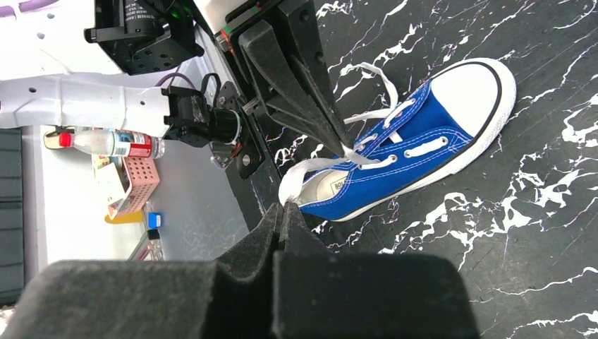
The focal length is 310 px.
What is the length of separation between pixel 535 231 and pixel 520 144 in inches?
3.08

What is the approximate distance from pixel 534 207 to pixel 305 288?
31.4 centimetres

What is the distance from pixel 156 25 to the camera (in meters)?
0.261

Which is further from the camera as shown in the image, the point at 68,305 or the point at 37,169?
the point at 37,169

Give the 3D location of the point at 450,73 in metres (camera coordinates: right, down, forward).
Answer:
(0.142, -0.092, 0.284)

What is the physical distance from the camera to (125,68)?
295 mm

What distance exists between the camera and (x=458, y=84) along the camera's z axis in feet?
0.905

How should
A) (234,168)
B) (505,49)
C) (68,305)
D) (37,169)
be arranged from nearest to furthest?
(68,305) → (505,49) → (234,168) → (37,169)

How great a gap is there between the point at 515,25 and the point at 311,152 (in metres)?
0.273

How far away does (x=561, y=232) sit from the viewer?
10.01 inches

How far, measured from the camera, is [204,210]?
0.674m

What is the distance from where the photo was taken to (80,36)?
0.262 meters

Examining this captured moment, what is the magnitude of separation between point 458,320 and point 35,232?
2529mm

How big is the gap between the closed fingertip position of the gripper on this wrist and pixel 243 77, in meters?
0.133

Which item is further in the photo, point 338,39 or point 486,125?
point 338,39

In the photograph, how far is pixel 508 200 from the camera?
0.922 ft

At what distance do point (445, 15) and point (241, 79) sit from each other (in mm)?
236

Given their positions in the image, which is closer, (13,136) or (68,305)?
(68,305)

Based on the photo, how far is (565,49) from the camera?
0.838ft

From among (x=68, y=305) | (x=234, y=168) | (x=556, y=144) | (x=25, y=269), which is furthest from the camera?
(x=25, y=269)

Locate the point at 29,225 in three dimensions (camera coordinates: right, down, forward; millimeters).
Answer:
(-1697, 333, 1903)

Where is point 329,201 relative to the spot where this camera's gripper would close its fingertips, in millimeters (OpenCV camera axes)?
(42, 15, 200)

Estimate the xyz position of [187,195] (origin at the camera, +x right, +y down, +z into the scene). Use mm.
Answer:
(-270, 54, 734)

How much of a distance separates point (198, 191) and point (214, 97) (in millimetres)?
212

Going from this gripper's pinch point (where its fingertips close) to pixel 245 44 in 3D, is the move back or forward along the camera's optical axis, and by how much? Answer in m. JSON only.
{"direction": "forward", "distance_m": 0.043}

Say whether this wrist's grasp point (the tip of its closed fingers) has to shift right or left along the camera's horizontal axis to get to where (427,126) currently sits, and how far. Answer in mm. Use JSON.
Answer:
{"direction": "right", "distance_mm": 131}

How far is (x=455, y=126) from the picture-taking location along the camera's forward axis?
0.278 m
